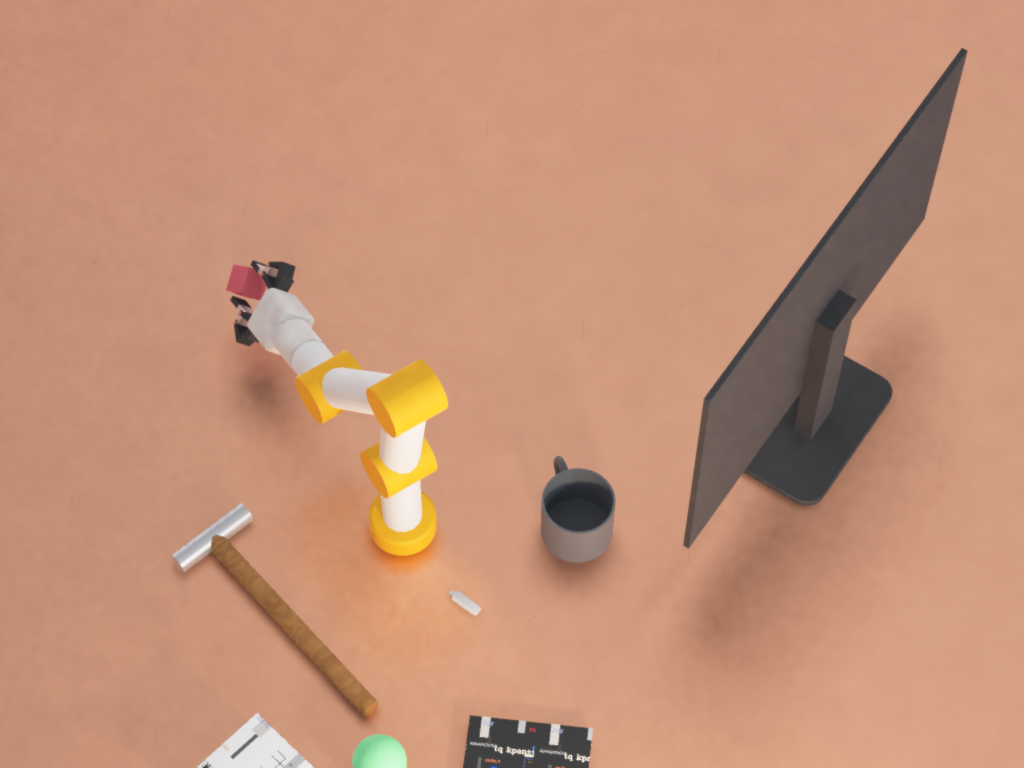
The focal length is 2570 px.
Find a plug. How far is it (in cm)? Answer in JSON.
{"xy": [465, 602], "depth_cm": 317.9}
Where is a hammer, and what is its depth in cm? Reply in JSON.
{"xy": [271, 601], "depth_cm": 315.9}
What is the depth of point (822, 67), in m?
3.61
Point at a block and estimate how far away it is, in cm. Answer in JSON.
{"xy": [246, 282], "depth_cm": 329.0}
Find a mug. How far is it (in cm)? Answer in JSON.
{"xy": [577, 513], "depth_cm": 324.7}
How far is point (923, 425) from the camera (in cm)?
331.8
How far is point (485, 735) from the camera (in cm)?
307.7
